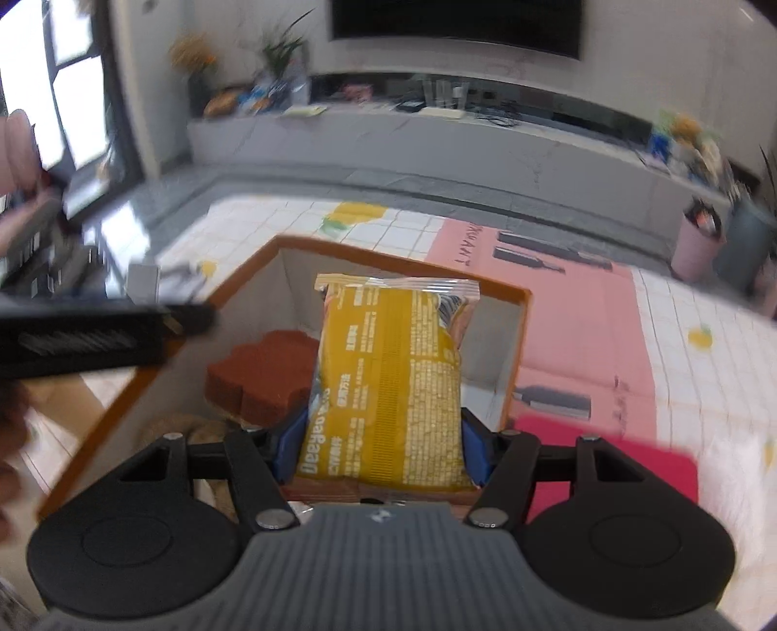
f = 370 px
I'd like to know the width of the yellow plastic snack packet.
approximately 2.0in
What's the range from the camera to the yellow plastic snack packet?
approximately 4.8in
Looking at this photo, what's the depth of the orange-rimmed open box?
approximately 8.3in
